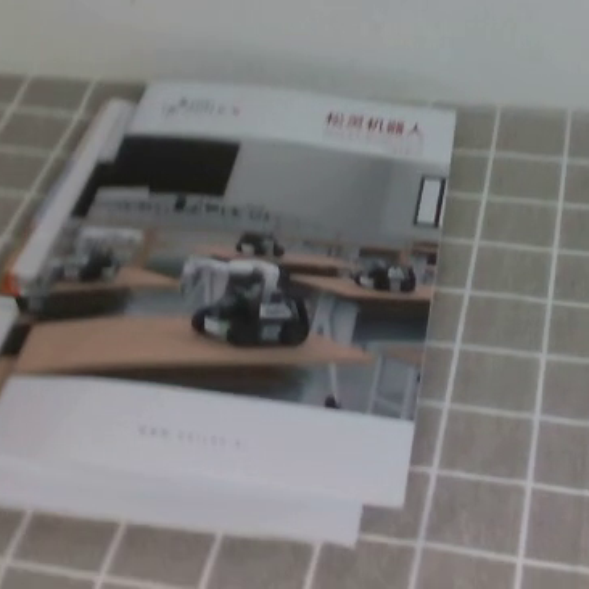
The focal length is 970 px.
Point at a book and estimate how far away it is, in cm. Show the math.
Pixel: (211, 327)
Edge pixels: (4, 278), (425, 332)
Size in the image = √((425 - 4)² + (332 - 278)²) = 424 px
Actual size ≈ 23.7 cm
Distance from the camera = focal length · actual size / size in the image = 970 · 23.7 / 424 = 54.2 cm
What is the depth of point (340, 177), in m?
0.61
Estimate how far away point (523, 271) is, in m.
0.58
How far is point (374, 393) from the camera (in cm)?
51.1
